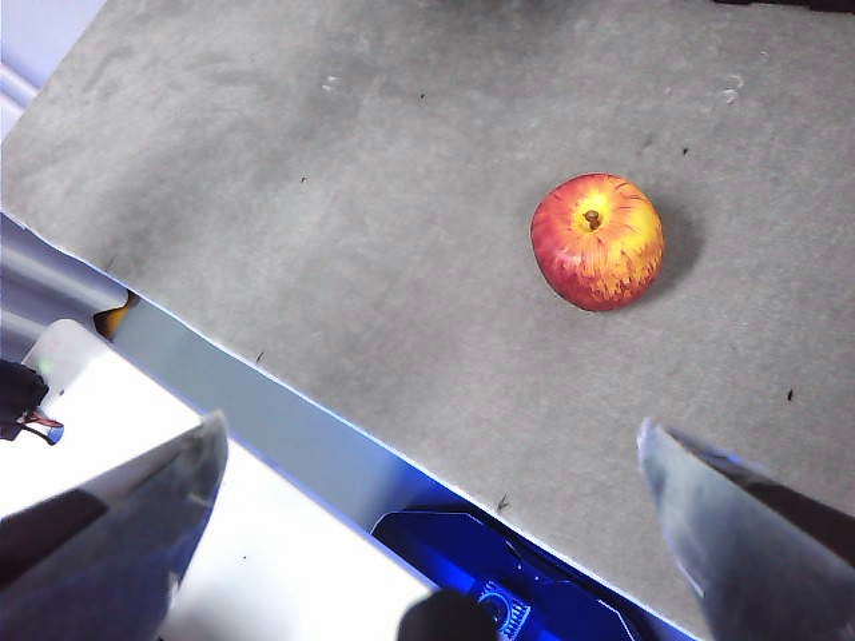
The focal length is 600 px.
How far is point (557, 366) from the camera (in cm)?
36.4
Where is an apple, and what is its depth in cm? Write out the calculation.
Location: (597, 241)
Edge pixels: (569, 181), (630, 303)
Size in pixels = sqrt((630 - 569)**2 + (303 - 181)**2) = 136 px
Real size ~ 7.6 cm
Distance = focal length * real size / size in pixels = 600 * 7.6 / 136 = 33.5 cm
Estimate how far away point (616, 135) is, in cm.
40.7
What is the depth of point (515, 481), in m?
0.35
